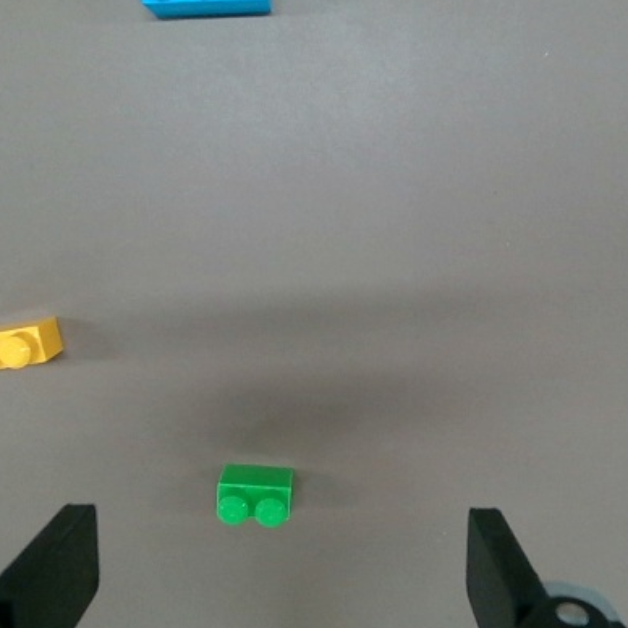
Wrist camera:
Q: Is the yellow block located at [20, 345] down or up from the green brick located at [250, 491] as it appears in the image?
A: up
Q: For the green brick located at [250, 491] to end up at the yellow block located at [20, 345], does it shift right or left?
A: left
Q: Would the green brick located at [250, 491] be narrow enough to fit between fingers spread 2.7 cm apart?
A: no
